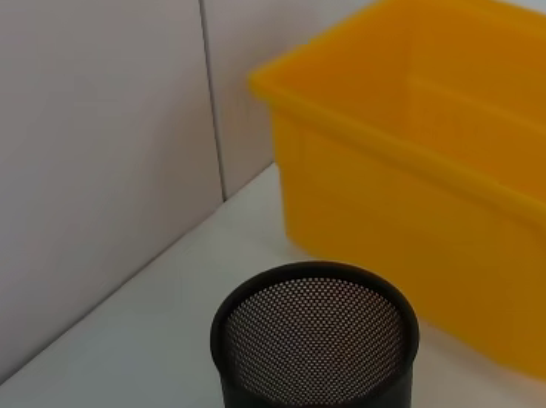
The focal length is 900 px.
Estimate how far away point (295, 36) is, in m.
0.58
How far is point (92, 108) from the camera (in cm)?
47.3
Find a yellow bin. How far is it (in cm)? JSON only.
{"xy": [471, 141], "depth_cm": 55.6}
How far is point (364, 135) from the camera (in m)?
0.43
